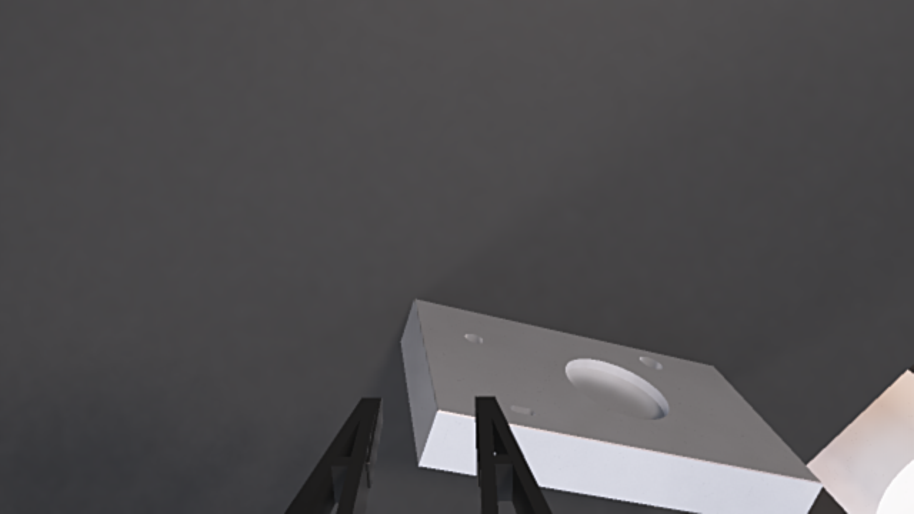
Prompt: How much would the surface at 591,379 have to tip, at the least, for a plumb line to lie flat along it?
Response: 0 degrees

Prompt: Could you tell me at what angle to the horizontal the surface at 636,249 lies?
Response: 0 degrees

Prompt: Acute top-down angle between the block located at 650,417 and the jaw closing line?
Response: 19 degrees

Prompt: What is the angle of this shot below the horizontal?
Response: 67 degrees

